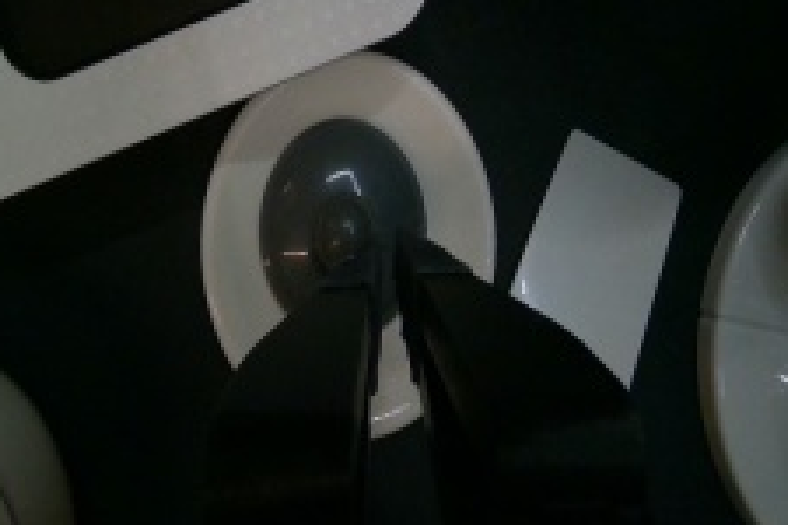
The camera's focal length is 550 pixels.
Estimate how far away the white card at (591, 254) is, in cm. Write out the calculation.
Actual span ≈ 4.8 cm
Opposite edges: (530, 232), (655, 277)
Span in pixels = √((655 − 530)² + (277 − 232)²) = 133 px
Depth = focal length × actual span ÷ span in pixels = 550 × 4.8 ÷ 133 = 19.8 cm
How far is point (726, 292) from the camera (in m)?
0.193
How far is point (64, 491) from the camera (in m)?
0.180
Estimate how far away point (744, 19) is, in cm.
20.4
